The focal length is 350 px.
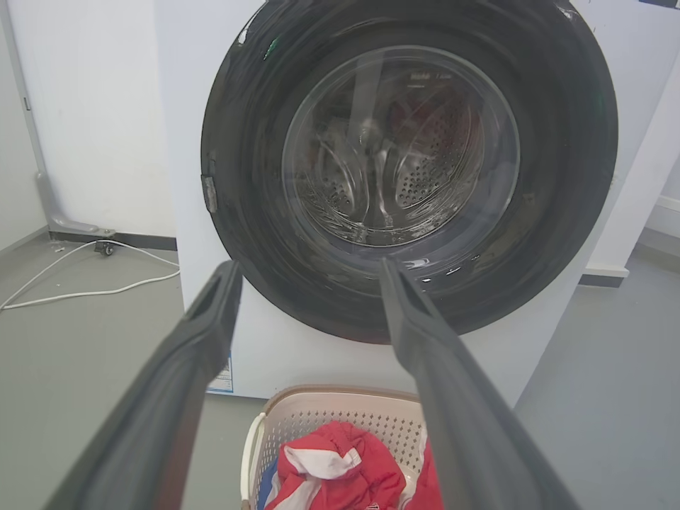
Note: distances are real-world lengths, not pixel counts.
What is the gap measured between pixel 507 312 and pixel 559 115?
260 mm

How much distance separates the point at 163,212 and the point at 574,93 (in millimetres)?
1102

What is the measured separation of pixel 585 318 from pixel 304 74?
109.7cm

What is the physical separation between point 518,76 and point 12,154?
1.267m

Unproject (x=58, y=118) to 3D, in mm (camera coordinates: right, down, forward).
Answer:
(-838, -406, 964)

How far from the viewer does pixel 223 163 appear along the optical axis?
416 mm

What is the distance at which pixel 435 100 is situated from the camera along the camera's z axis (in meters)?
0.425

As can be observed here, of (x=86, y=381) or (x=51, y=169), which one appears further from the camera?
(x=51, y=169)

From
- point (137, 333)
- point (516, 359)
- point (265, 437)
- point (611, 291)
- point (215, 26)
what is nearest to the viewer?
point (215, 26)

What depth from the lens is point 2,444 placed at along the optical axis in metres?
0.554

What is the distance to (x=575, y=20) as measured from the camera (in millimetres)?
328

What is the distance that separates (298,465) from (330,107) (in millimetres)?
484

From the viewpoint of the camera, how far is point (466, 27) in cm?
35.2

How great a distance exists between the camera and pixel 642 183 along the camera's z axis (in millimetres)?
1063

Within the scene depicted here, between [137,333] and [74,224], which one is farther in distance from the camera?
[74,224]

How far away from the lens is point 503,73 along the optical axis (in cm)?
37.6

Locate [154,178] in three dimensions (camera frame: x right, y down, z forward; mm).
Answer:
(-581, -238, 1049)

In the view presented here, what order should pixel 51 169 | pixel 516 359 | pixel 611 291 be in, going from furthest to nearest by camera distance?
pixel 611 291, pixel 51 169, pixel 516 359

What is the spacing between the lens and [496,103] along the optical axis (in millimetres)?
406

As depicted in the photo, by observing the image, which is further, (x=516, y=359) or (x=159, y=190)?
(x=159, y=190)

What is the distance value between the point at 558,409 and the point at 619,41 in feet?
2.311

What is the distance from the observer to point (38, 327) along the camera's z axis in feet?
2.630

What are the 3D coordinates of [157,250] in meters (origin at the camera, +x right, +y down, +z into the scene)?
(-0.628, -0.016, 1.167)
